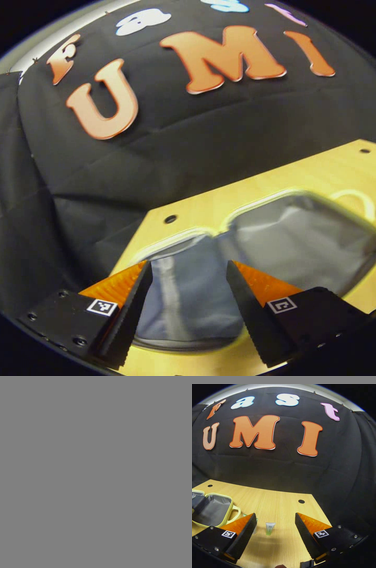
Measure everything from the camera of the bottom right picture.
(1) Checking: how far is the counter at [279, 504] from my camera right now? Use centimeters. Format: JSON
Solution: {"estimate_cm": 52.6}
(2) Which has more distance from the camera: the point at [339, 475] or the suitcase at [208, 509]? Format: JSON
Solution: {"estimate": "point at [339, 475]"}
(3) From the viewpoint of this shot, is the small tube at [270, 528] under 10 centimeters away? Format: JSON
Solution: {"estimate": false}
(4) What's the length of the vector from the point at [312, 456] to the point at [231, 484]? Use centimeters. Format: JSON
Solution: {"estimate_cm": 73.6}
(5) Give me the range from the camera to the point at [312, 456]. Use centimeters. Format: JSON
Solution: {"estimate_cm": 55.3}
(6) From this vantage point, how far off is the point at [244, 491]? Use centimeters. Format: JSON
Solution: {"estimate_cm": 59.2}
